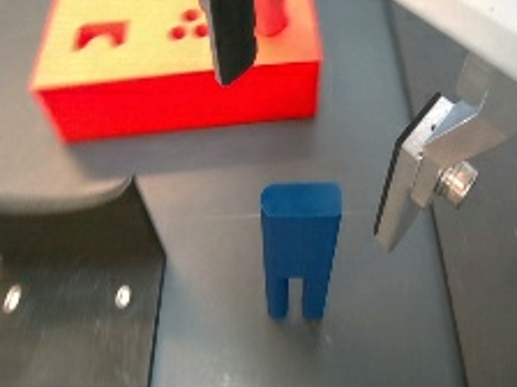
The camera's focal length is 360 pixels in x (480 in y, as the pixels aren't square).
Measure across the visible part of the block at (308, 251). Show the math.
Actual size: about 3.7 cm
Edge pixels: (264, 251), (333, 251)
Apparent size = 333 - 264 = 69 px
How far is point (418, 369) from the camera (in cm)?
23.8
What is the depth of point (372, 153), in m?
0.32
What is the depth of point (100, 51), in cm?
29.4
